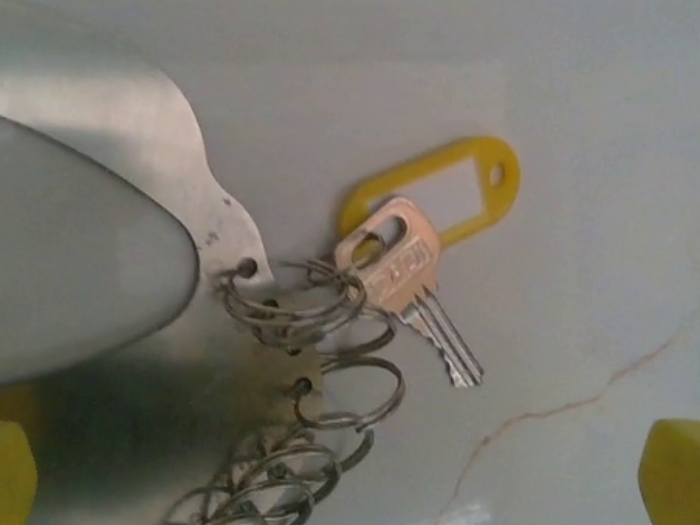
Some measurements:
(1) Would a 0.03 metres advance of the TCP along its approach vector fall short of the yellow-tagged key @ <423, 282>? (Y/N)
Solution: Y.
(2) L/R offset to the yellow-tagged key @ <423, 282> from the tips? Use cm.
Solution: right: 2
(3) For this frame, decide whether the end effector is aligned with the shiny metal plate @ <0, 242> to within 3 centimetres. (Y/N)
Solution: N.
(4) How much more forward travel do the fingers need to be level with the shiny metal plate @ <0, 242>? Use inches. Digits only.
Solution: 1
